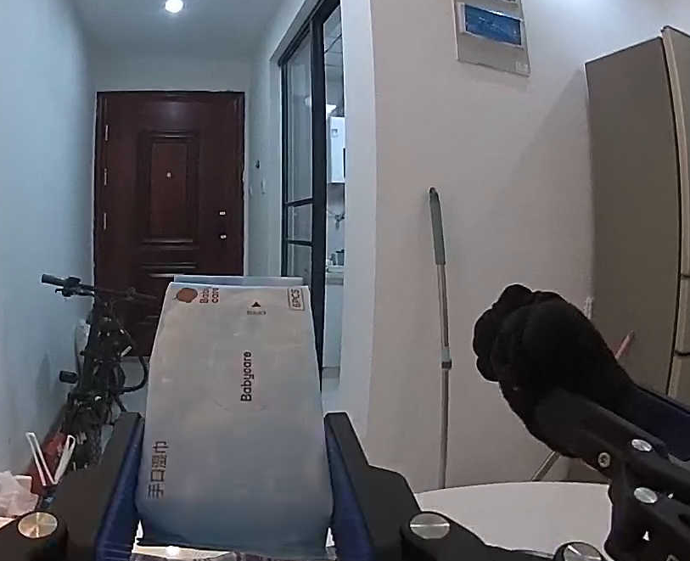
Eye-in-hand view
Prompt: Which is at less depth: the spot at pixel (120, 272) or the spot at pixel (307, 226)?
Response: The spot at pixel (307, 226)

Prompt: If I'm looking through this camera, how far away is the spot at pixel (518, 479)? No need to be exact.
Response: 6ft

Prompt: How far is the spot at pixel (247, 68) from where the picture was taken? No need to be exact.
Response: 13ft

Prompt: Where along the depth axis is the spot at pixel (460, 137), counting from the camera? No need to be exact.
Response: 6ft

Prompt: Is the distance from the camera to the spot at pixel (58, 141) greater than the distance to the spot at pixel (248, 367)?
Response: Yes

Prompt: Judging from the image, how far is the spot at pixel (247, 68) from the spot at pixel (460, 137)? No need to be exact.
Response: 10ft

